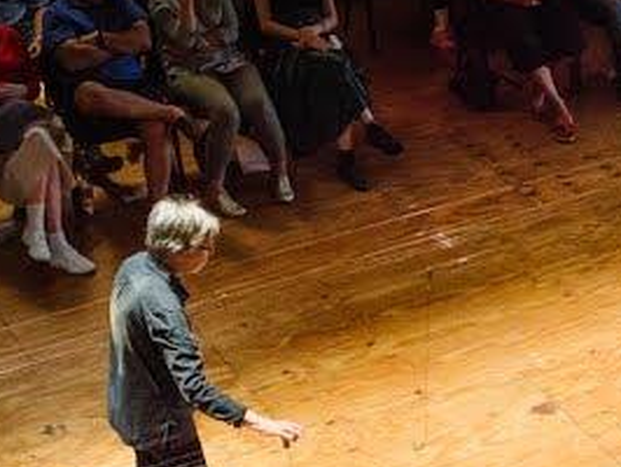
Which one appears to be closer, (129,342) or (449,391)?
(129,342)

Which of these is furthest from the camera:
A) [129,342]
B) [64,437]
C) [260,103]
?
[260,103]

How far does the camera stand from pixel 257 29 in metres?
8.12

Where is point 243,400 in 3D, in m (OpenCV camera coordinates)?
(-0.22, 0.56, 6.76)

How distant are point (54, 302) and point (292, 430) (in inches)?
87.3

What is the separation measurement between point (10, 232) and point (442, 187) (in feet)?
5.52

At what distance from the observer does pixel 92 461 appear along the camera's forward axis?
6.52 metres

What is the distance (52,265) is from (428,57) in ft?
7.72

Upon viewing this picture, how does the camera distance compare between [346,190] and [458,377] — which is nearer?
[458,377]

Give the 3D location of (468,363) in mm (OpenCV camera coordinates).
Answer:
(537, 442, 6888)

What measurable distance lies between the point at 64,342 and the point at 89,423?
20.5 inches

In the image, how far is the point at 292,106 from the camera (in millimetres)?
8020

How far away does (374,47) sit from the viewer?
363 inches

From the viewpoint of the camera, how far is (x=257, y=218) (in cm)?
789

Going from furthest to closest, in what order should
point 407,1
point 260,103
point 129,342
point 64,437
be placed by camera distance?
1. point 407,1
2. point 260,103
3. point 64,437
4. point 129,342

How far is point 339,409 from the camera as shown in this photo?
21.9 feet

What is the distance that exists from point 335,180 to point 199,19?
2.76ft

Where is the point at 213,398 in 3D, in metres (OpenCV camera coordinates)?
(-0.25, 0.43, 5.33)

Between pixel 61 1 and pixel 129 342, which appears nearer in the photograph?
pixel 129 342

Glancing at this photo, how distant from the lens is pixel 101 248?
7705 millimetres

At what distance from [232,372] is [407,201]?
1.33m

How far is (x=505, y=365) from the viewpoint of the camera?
6.86 m

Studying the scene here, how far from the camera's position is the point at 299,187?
26.5ft
